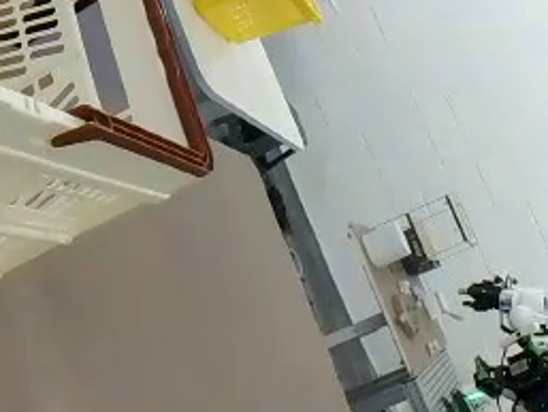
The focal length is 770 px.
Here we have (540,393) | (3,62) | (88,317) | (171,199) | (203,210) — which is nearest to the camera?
(3,62)

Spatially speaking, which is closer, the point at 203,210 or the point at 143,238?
the point at 143,238

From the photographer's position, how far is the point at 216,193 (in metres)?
1.132

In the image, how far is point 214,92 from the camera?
1381mm

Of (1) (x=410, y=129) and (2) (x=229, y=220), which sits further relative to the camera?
(1) (x=410, y=129)

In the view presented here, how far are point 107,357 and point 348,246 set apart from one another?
13.331ft

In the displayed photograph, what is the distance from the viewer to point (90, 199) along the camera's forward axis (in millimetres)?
477

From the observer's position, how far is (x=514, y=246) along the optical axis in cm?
434.1

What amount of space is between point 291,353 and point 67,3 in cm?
69.7

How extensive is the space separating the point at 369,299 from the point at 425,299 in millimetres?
1091

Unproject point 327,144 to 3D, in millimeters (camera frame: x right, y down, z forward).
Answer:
(328, -386, 4801)

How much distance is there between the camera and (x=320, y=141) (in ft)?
15.808

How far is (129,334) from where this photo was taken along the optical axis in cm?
73.0

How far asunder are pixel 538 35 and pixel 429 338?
2.254 meters

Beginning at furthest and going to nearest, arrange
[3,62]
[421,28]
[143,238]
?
[421,28] > [143,238] > [3,62]

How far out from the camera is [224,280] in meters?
1.011

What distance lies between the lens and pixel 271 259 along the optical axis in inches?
48.50

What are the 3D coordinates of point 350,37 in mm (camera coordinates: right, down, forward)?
(469, -1058, 4763)

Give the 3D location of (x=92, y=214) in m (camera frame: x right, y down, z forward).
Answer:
(-0.120, 0.005, 0.505)

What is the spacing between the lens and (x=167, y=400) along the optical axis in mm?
739

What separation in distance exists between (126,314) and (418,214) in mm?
2631

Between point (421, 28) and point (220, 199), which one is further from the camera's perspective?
point (421, 28)

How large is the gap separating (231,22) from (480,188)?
10.433ft
